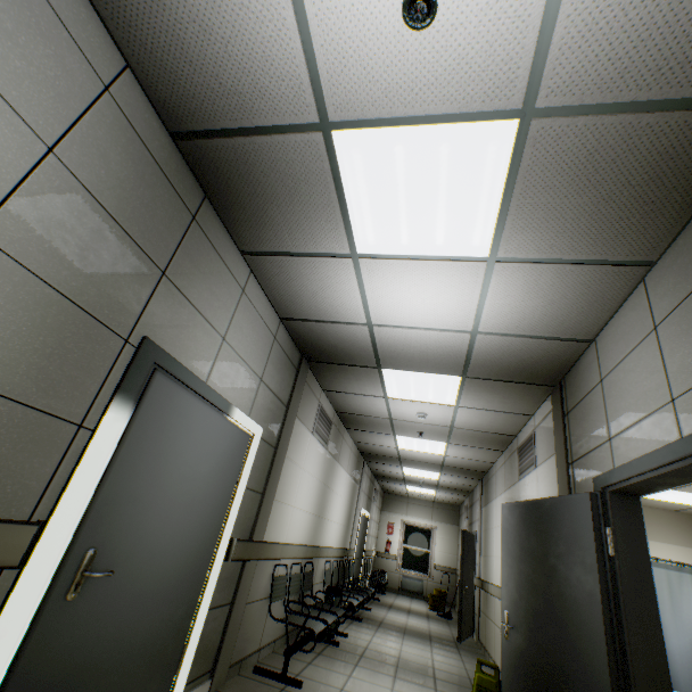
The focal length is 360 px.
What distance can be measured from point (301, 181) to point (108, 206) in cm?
108

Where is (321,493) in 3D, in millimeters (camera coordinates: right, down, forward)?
(-407, 2464, 6127)

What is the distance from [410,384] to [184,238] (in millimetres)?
3272

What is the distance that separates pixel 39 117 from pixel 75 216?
1.30 feet

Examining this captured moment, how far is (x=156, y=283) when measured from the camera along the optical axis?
87.3 inches

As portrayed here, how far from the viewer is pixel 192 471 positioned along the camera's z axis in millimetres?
2704

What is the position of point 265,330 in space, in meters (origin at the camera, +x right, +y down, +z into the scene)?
(-0.80, -0.16, 3.66)

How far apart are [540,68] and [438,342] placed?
2439mm

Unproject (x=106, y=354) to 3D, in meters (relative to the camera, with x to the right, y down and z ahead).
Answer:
(-1.26, 0.04, 1.93)

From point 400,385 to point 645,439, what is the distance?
9.29 ft

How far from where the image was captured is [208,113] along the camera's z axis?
6.63 ft

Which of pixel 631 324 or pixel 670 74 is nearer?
pixel 670 74

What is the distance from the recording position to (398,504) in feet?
48.3

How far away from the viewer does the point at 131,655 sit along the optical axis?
2.28 m

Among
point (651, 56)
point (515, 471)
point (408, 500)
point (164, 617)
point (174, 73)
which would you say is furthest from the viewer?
point (408, 500)

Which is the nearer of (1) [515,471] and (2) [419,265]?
(2) [419,265]

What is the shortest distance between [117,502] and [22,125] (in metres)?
1.87

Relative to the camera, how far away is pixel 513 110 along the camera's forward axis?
1.72m

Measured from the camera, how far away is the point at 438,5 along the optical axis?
143 centimetres

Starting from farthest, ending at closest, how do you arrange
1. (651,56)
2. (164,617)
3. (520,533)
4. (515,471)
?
(515,471) → (520,533) → (164,617) → (651,56)

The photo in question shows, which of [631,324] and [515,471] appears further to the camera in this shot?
[515,471]

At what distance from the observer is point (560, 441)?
3.74 meters

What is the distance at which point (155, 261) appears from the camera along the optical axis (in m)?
2.19
